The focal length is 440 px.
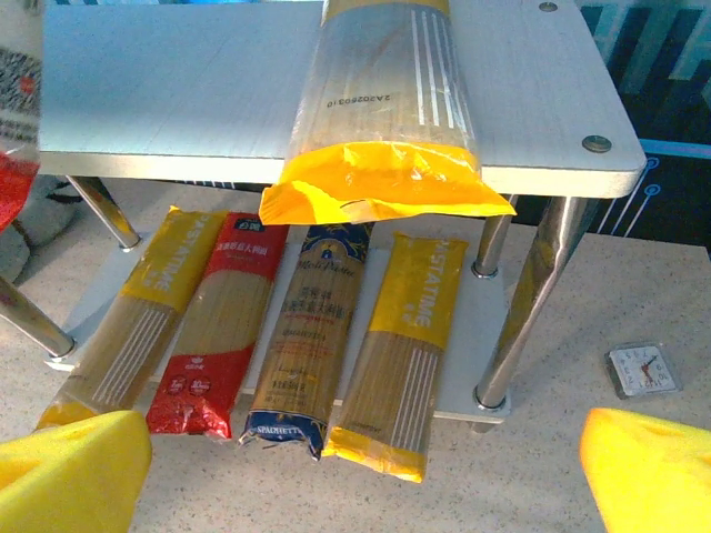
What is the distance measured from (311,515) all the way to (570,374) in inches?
12.65

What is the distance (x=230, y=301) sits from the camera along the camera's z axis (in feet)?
1.542

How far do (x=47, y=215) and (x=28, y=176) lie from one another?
57.3 centimetres

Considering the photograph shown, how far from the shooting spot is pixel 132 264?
0.553 m

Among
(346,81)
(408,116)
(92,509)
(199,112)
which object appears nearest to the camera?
(92,509)

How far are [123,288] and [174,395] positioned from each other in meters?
0.164

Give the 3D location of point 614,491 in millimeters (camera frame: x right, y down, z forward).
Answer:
(49, 42, 82)

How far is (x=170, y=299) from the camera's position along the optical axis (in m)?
0.485

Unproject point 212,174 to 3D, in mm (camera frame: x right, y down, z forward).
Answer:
(-74, -49, 222)

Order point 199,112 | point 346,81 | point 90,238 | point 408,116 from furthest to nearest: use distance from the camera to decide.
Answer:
1. point 90,238
2. point 199,112
3. point 346,81
4. point 408,116

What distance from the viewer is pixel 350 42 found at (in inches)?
8.57

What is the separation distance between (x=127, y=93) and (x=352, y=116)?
165 millimetres

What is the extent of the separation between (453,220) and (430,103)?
48.9 cm

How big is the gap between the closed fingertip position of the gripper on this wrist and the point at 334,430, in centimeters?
30.7

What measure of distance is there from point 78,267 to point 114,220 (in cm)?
16.7

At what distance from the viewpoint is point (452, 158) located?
16.0 centimetres

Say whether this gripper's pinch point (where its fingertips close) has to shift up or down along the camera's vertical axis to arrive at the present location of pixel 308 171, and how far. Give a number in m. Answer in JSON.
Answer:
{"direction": "up", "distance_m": 0.071}

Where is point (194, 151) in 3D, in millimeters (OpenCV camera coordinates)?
(-81, -60, 217)

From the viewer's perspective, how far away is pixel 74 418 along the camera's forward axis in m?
0.397

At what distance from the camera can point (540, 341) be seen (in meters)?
0.525

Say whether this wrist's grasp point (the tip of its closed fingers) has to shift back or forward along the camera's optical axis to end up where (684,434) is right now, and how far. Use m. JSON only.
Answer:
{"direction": "back", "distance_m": 0.018}

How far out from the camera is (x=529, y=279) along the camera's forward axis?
0.273m

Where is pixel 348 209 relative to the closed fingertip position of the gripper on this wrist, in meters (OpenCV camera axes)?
(-0.005, -0.058, 0.071)

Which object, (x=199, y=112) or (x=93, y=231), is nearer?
(x=199, y=112)

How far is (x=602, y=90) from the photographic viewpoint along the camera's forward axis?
227 mm

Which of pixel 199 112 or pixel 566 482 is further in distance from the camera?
pixel 566 482
